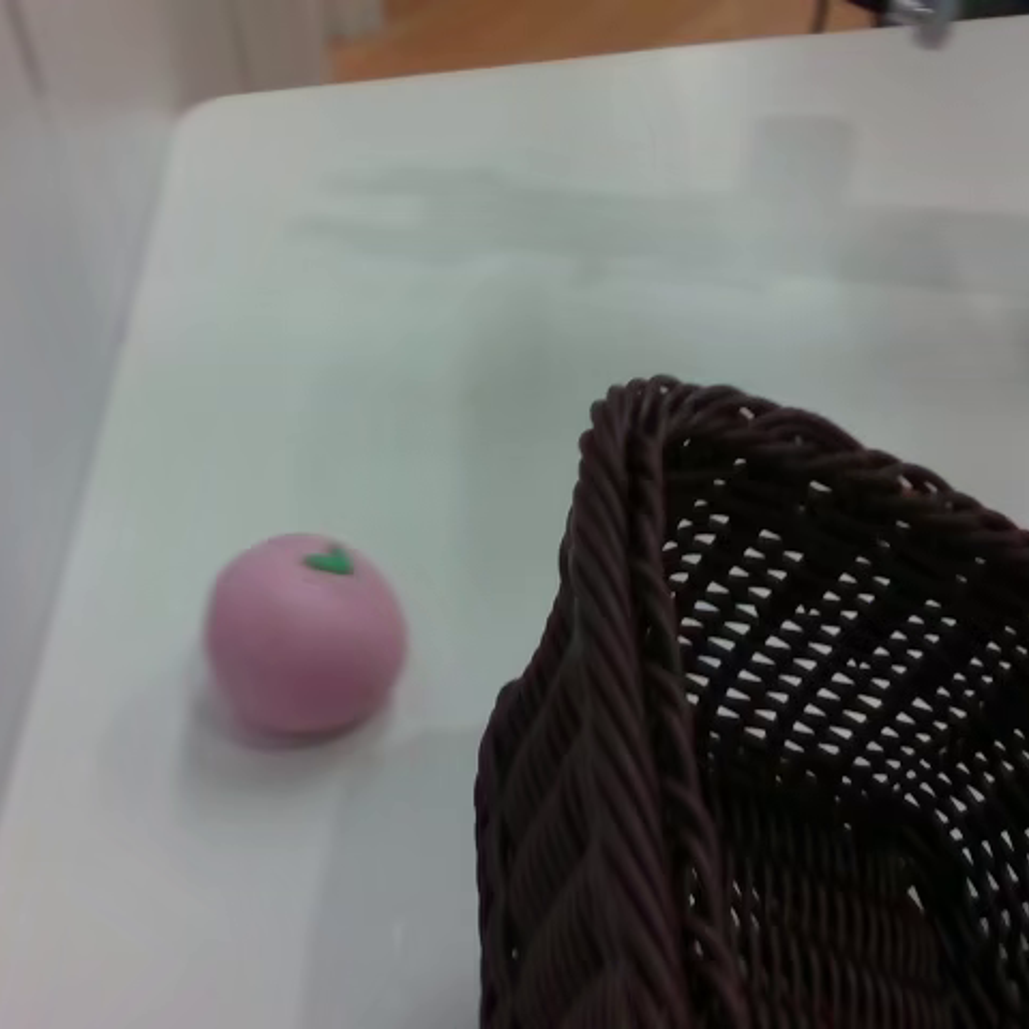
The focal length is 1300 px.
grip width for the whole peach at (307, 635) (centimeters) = 6.3
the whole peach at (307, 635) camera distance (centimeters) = 39.1
